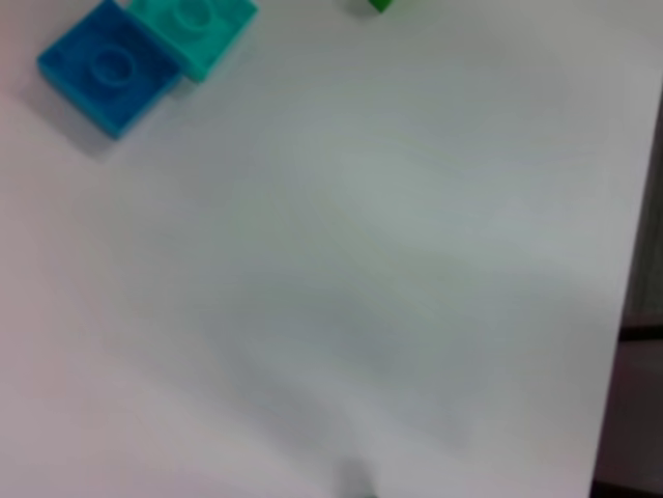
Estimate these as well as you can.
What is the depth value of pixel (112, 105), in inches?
~7.9 in.
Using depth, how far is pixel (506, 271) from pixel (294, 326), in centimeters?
~9.1 cm.
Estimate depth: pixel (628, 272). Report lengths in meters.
~0.274 m.
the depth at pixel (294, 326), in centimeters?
~21.7 cm.
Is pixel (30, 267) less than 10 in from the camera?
Yes.
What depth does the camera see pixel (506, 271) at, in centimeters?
~25.2 cm.
